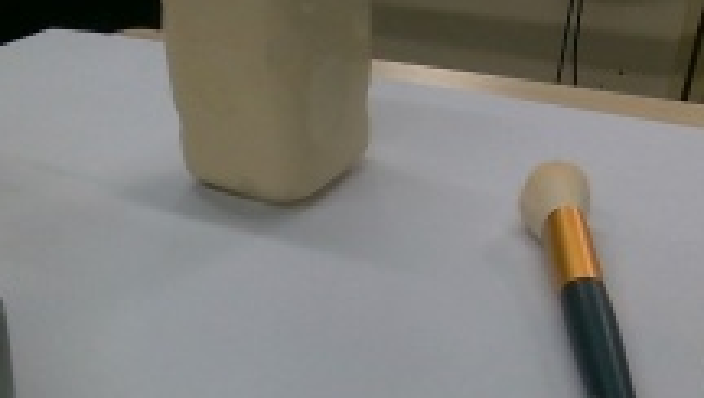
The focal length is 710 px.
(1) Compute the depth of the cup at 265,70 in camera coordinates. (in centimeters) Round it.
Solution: 31
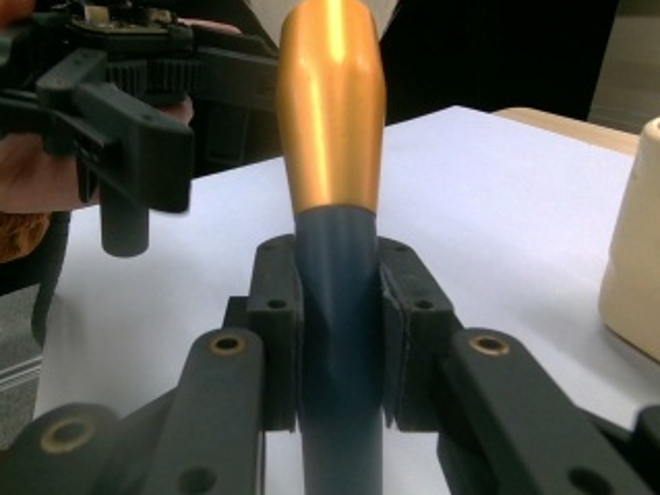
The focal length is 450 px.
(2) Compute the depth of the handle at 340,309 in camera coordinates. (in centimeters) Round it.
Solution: 7
